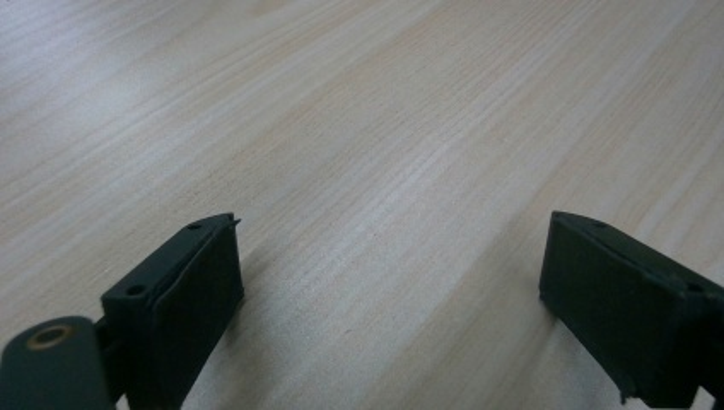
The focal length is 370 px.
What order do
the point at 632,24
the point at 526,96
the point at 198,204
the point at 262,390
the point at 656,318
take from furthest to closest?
the point at 632,24 > the point at 526,96 > the point at 198,204 > the point at 262,390 > the point at 656,318

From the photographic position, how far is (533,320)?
99 millimetres

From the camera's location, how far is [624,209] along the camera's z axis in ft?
0.379

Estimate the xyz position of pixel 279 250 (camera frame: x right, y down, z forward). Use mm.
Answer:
(-24, 13, 107)

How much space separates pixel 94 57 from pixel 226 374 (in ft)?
0.449

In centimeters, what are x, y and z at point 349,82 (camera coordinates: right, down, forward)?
(-0.4, -4.6, 14.1)

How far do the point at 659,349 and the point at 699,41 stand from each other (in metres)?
0.162

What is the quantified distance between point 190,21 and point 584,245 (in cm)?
17.0

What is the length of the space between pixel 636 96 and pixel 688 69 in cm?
3.1

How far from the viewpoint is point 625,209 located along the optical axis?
4.55 inches

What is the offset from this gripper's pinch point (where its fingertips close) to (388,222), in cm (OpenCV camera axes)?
(-0.2, -0.1, 0.0)

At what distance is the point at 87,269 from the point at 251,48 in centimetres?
10.0

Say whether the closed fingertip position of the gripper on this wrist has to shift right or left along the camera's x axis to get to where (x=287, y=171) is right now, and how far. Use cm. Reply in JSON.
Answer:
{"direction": "left", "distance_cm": 3.4}

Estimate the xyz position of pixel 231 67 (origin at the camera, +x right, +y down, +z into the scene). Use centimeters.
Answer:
(-5.1, -5.4, 14.5)

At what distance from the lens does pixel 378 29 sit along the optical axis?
0.156m

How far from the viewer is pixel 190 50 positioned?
149mm

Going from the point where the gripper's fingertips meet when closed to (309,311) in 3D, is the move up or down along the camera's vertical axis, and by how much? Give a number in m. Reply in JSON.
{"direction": "down", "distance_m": 0.022}

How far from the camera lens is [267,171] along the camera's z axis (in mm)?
121

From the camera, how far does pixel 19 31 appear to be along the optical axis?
0.154m

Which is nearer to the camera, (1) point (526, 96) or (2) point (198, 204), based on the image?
(2) point (198, 204)

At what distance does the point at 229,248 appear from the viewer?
8.2 centimetres

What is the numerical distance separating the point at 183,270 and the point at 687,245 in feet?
0.450

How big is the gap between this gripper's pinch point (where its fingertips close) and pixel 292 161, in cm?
4.0

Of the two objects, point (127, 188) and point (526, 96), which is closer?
point (127, 188)

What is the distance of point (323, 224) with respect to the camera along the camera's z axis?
0.112 meters

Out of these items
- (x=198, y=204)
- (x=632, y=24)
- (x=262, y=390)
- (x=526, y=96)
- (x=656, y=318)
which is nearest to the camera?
(x=656, y=318)
